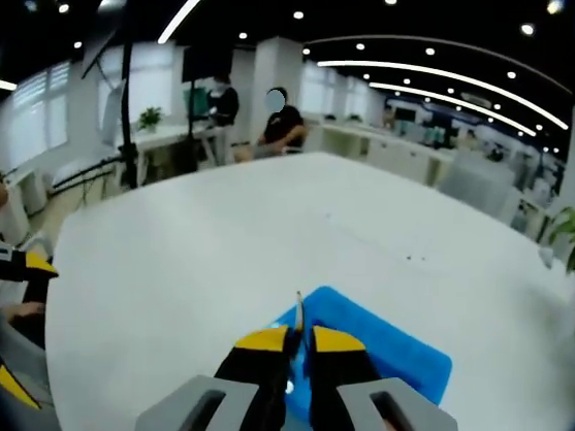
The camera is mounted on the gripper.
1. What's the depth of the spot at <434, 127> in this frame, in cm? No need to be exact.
377 cm
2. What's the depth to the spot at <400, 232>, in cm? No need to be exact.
44 cm
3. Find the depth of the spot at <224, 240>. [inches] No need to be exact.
15 in
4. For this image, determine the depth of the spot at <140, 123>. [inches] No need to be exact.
87 in
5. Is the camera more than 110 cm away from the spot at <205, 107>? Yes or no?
Yes
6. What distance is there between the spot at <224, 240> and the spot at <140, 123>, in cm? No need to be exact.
287 cm
